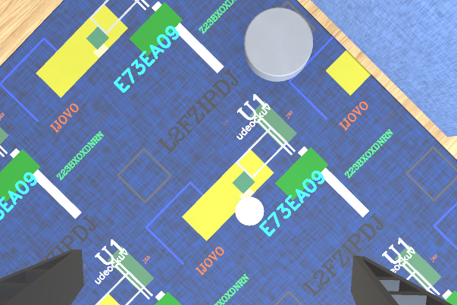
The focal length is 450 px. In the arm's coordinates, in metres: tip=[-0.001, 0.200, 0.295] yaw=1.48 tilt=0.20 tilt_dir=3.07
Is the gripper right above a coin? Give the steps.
Coin: pixel (249, 211)
Going straight down, the gripper lands at: (236, 210)
Error right in the picture ≈ 0.012 m
Error up in the picture ≈ 0.000 m
Picture right, in the arm's axes = (cos(yaw), sin(yaw)) = (cos(1.48), sin(1.48)) = (0.091, 0.996)
Picture up, in the arm's axes = (-sin(yaw), cos(yaw)) = (-0.996, 0.091)
Move = error right · picture right + error up · picture up = 0.012 · (0.091, 0.996) + 0.000 · (-0.996, 0.091) = (0.001, 0.012) m
Goal = tip + move = (-0.001, 0.200) + (0.001, 0.012) = (0.000, 0.212) m
Distance to move = √(0.001² + 0.012²) = 0.012 m
Lined up (within 0.02 m)? 0.012 < 0.02, so yes
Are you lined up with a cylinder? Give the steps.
Cylinder: pixel (277, 44)
Going straight down, the gripper lands at: (236, 210)
Error right in the picture ≈ 0.033 m
Error up in the picture ≈ 0.143 m
Picture right, in the arm's axes = (cos(yaw), sin(yaw)) = (cos(1.48), sin(1.48)) = (0.091, 0.996)
Picture up, in the arm's axes = (-sin(yaw), cos(yaw)) = (-0.996, 0.091)
Move = error right · picture right + error up · picture up = 0.033 · (0.091, 0.996) + 0.143 · (-0.996, 0.091) = (-0.139, 0.046) m
Goal = tip + move = (-0.001, 0.200) + (-0.139, 0.046) = (-0.140, 0.246) m
Distance to move = √((-0.139)² + 0.046²) = 0.146 m
Lined up (within 0.02 m)? 0.146 ≥ 0.02, so no
